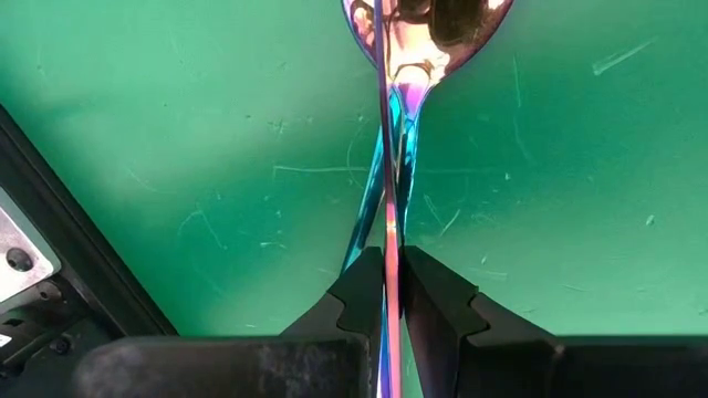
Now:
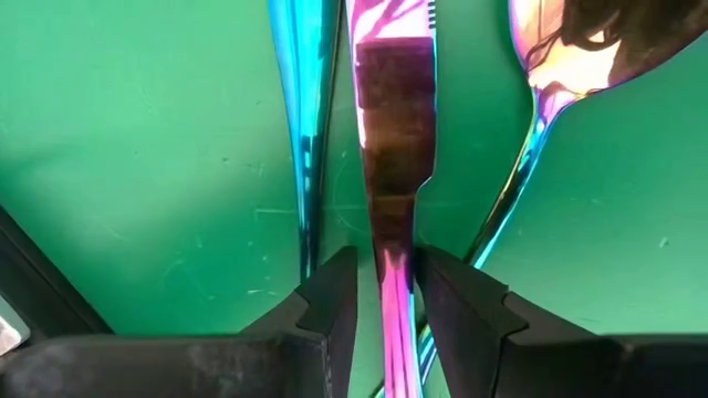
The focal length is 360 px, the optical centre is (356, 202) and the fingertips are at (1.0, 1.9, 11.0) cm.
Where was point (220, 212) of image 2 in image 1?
[241, 167]
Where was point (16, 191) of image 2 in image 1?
[50, 133]
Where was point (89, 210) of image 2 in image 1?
[117, 157]
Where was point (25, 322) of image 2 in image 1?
[56, 253]
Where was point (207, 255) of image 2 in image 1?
[225, 208]
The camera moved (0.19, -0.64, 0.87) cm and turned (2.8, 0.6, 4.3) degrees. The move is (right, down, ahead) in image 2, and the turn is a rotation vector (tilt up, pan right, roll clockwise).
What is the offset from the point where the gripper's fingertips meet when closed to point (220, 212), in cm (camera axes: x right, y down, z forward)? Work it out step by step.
Same point in image 1: (241, 167)
Lens distortion: small
Without the rotation = (241, 167) rotated by (-2.8, -0.6, -4.3) degrees = (236, 193)
Parallax in y = 193 - 212 = -19 px
Pixels from centre = 193 - 202 = -9 px
Depth = (focal length * move down - pixels from centre * move ahead) / parallax = (360 * (-0.64) - (-9) * 0.87) / (-19) = (-230.4 - (-7.83)) / (-19) = -222.57 / (-19) = 11.7 cm
Right of the camera = (x - centre x) * depth / focal length = (220 - 356) * 11.7 / 360 = -4.4 cm
Down from the camera = (y - centre y) * depth / focal length = (212 - 202) * 11.7 / 360 = 0.3 cm
From the fingertips = (right, down, depth) - fingertips = (-4.4, 0.3, 11.7) - (1.0, 1.9, 11.0) = (-5.4, -1.6, 0.7) cm
Between the fingers? no
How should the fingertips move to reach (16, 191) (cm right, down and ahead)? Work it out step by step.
Same point in image 1: (50, 133)
Lens distortion: small
Without the rotation = (50, 133) rotated by (-2.8, -0.6, -4.3) degrees = (42, 174)
Parallax in x = 42 - 16 = 26 px
Pixels from centre = 42 - 356 = -314 px
Depth = (focal length * move right - pixels from centre * move ahead) / parallax = (360 * 0.19 - (-314) * 0.87) / 26 = (68.4 - (-273.18)) / 26 = 341.58 / 26 = 13.1 cm
Right of the camera ≈ -12.6 cm
Down from the camera ≈ -0.4 cm
From the fingertips = (right, down, depth) - fingertips = (-12.6, -0.4, 13.1) - (1.0, 1.9, 11.0) = (-13.6, -2.3, 2.1) cm
Between the fingers? no
